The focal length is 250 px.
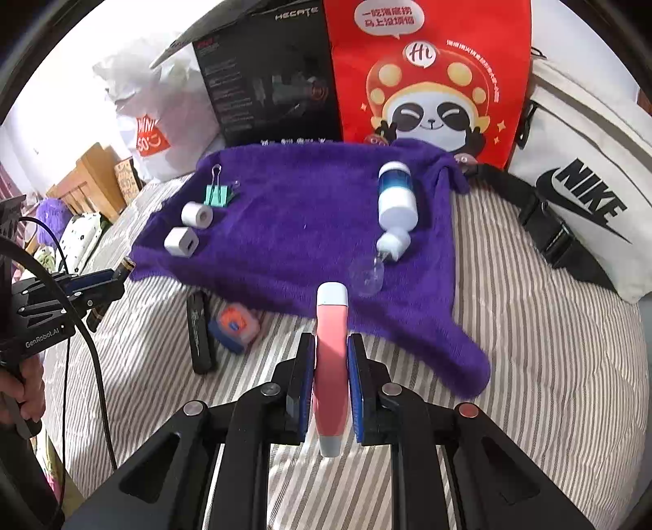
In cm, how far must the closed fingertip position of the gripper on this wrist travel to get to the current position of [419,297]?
7.6

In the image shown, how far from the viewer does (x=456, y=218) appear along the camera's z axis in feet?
0.780

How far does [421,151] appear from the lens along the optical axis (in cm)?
24.2

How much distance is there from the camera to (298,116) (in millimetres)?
300

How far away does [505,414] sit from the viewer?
129 millimetres

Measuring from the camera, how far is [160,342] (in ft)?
0.656

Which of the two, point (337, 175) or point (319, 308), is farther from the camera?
point (337, 175)

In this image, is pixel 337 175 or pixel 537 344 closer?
pixel 537 344

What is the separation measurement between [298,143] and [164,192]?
276 millimetres

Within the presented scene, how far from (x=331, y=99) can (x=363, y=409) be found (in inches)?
13.26

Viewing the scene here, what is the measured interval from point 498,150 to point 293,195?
10.49 inches

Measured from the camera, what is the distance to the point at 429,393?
15.1 cm

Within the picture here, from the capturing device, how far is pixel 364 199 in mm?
258

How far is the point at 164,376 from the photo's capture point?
0.588 ft

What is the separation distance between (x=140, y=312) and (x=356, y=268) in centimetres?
24.4

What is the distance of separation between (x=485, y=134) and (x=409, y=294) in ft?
0.743

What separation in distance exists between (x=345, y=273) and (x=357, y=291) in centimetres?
2.0

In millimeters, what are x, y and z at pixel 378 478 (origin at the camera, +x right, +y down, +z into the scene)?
(31, 131, 123)

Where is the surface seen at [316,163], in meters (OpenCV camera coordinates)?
(-0.018, -0.145, 0.296)

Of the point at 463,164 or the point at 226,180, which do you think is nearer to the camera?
the point at 463,164

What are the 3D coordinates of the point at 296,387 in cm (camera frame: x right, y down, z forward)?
(-1.2, 3.7, 7.9)

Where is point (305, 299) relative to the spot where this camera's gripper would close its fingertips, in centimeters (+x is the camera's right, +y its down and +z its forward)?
(-1.9, -2.1, 3.9)

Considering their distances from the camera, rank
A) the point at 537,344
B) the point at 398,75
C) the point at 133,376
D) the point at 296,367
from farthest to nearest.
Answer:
the point at 398,75
the point at 133,376
the point at 537,344
the point at 296,367

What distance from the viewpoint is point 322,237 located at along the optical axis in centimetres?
23.7

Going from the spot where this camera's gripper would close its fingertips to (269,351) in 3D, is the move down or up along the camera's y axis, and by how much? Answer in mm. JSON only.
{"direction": "down", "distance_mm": 21}

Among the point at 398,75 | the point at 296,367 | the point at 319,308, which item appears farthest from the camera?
the point at 398,75

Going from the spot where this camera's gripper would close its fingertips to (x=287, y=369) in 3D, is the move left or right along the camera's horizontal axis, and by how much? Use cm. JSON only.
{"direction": "left", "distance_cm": 1.8}
